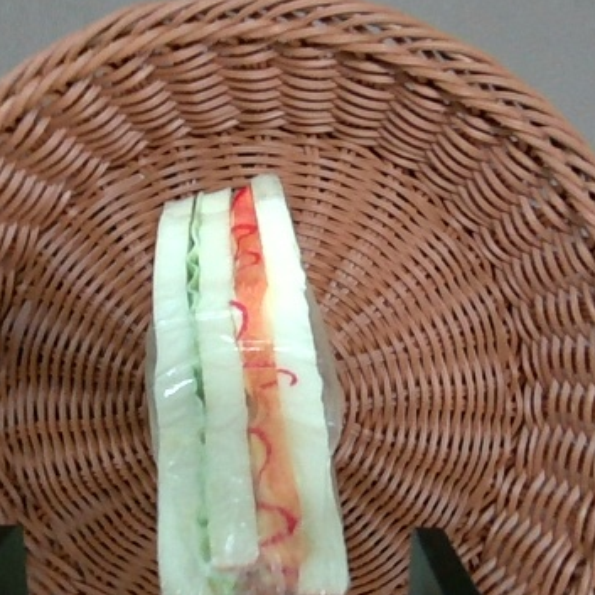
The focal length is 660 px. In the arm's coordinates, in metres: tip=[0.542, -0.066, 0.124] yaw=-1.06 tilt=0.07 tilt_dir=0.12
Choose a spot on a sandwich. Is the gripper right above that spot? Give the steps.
Sandwich: pixel (241, 422)
Where the gripper would land: (222, 536)
Offset right in the picture ≈ 0.005 m
Offset up in the picture ≈ 0.027 m
Picture right, in the arm's axes = (cos(yaw), sin(yaw)) = (cos(-1.06), sin(-1.06)) = (0.489, -0.872)
Picture up, in the arm's axes = (-sin(yaw), cos(yaw)) = (0.872, 0.489)
Move = offset right * picture right + offset up * picture up = 0.005 * (0.489, -0.872) + 0.027 * (0.872, 0.489) = (0.026, 0.009) m
Target = tip + move = (0.542, -0.066) + (0.026, 0.009) = (0.568, -0.057) m
Distance to move = sqrt(0.026^2 + 0.009^2) = 0.028 m
Lined up (within 0.02 m)? 0.028 >= 0.02, so no
